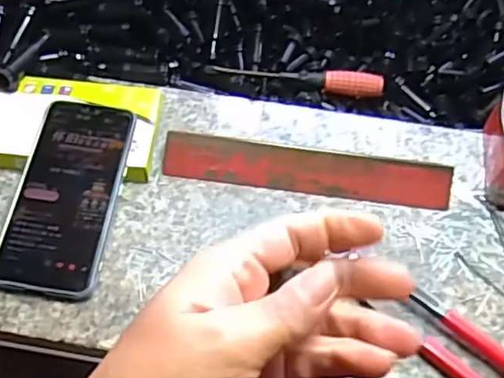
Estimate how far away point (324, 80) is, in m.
0.548
